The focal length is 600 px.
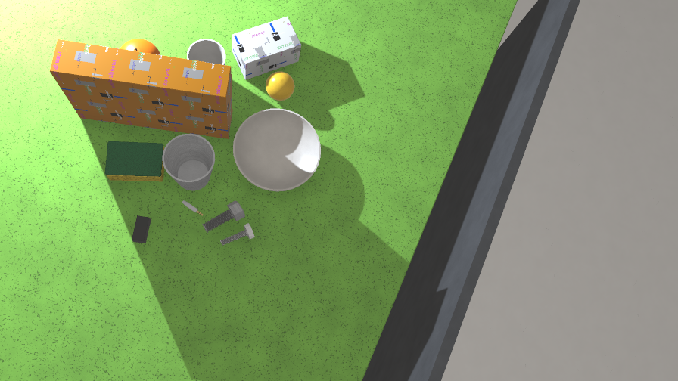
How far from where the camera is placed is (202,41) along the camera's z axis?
112.0cm

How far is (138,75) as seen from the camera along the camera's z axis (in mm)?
974

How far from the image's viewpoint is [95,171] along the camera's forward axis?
111.5cm

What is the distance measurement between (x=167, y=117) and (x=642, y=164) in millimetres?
1960

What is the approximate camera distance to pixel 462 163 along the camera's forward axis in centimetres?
150.7

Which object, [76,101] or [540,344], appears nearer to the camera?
[76,101]

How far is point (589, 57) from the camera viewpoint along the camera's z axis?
245.6cm

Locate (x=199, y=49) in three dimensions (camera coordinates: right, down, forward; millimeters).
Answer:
(-263, -266, 1138)

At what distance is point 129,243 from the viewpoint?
1.089 m

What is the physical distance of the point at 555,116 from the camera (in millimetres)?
2356

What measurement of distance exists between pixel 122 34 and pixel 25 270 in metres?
0.486

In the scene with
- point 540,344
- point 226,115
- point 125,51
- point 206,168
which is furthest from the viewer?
point 540,344

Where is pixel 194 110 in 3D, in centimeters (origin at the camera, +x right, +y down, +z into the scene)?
(-25.3, -13.9, 105.3)

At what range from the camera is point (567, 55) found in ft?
8.014

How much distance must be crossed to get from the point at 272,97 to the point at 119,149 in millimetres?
300

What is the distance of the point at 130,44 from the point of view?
1.117 m

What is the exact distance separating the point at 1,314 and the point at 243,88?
592mm

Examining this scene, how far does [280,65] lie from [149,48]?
25.3 cm

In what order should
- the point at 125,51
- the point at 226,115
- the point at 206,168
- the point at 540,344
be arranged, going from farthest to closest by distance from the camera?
the point at 540,344 → the point at 206,168 → the point at 226,115 → the point at 125,51

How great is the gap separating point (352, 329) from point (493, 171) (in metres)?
0.410

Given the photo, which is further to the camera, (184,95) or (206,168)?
(206,168)

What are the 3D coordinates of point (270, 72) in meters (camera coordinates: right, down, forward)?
(-0.139, -0.240, 1.224)

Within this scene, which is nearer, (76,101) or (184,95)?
(184,95)
